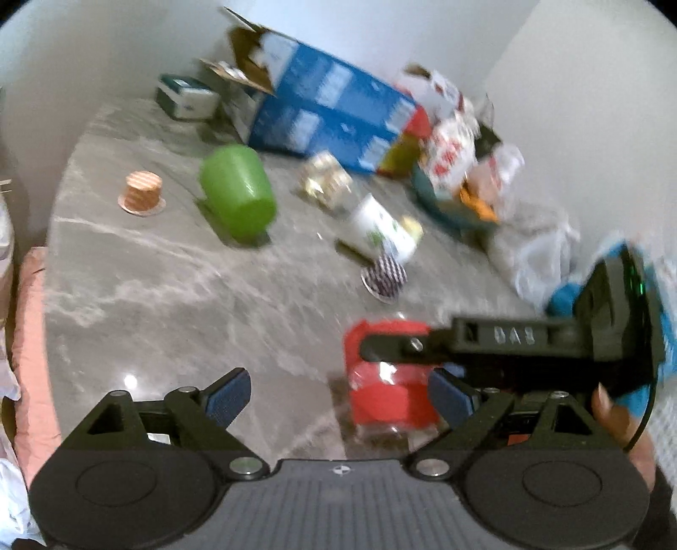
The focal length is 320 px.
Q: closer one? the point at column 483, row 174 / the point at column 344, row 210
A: The point at column 344, row 210
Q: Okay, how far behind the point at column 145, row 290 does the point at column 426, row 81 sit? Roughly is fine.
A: Around 49 cm
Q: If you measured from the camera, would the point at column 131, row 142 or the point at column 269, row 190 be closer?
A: The point at column 269, row 190
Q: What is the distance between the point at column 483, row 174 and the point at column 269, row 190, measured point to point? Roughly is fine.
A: Around 54 cm
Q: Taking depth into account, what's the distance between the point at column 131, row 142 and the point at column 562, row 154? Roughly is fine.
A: Around 115 cm
